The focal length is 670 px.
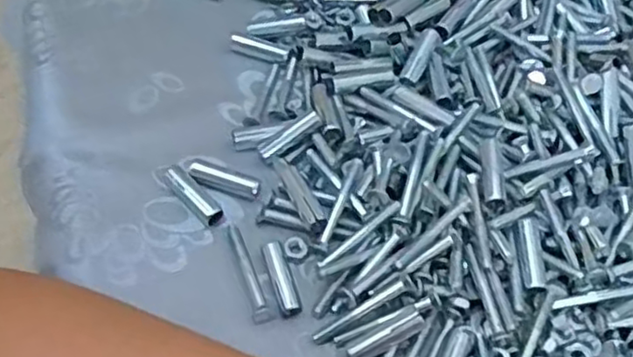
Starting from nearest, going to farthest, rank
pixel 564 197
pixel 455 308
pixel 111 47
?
1. pixel 455 308
2. pixel 564 197
3. pixel 111 47

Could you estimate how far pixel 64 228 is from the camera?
35.2cm

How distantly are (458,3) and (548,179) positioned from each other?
149 millimetres

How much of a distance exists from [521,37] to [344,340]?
23.7 centimetres

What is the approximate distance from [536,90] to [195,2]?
0.761ft

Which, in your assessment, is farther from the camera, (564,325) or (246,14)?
(246,14)

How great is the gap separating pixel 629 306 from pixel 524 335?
0.189 feet

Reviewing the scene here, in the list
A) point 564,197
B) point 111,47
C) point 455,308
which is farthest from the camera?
point 111,47

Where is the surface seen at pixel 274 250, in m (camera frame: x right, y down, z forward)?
(-0.022, 0.038, 0.351)

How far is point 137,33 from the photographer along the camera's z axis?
0.443m

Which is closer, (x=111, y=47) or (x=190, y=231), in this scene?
(x=190, y=231)

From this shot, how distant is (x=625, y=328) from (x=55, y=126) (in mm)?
335

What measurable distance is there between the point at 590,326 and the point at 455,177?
105 mm

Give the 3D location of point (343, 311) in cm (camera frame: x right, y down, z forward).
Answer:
(1.3, 6.6, 33.7)

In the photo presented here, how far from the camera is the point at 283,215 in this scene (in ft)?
1.203

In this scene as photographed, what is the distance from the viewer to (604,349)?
34.4cm

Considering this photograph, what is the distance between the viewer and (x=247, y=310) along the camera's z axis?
0.333 meters

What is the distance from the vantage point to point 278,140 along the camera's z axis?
0.385 metres

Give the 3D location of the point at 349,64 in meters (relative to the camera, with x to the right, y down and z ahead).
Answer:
(0.021, -0.072, 0.427)

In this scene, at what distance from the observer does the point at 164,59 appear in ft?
1.409

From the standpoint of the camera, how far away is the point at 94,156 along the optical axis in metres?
0.376

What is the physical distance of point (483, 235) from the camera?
356 millimetres
